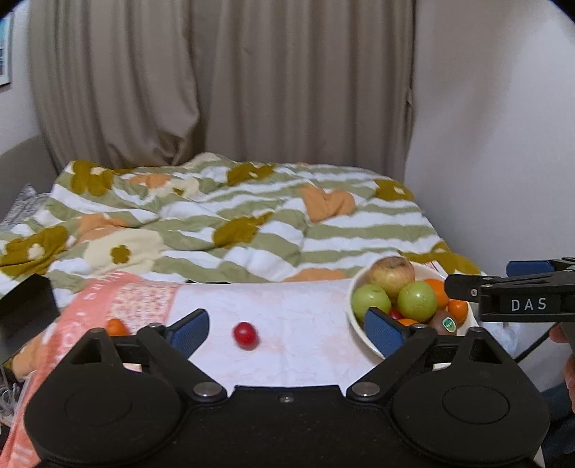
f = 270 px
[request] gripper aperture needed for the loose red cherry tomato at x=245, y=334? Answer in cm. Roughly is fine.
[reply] roughly 3 cm
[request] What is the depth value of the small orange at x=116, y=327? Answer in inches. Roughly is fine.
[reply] roughly 12 in
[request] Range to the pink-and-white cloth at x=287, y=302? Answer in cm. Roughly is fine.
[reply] roughly 39 cm
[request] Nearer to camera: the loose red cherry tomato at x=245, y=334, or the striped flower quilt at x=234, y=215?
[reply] the loose red cherry tomato
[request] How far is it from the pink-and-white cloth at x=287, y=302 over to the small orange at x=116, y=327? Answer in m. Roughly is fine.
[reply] roughly 0.25 m
